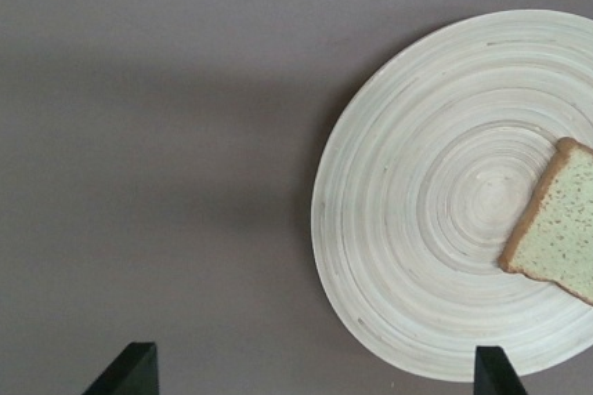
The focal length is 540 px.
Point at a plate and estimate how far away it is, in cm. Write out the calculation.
Pixel: (438, 151)
Endpoints: (400, 368), (589, 19)
Apparent size = √((589 - 400)² + (368 - 19)²) = 397 px
Physical size ≈ 29.8 cm
Depth = focal length × physical size / apparent size = 540 × 29.8 / 397 = 40.5 cm
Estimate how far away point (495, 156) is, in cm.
41.3
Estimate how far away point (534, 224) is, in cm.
41.6
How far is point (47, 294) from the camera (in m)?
0.41
